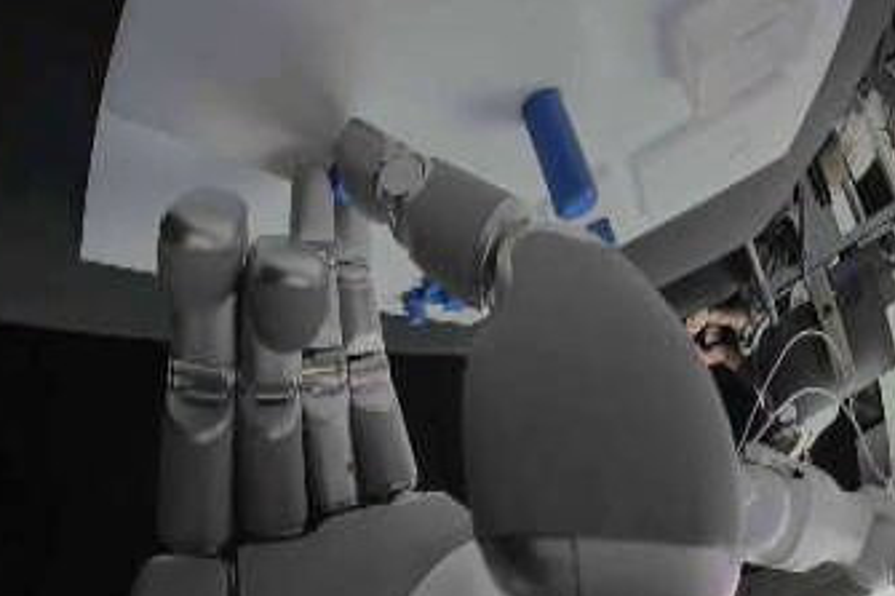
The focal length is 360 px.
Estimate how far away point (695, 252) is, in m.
0.476
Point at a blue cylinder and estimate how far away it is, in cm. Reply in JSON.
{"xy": [570, 185], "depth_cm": 10.9}
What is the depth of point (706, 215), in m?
0.330
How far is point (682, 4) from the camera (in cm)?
10.0
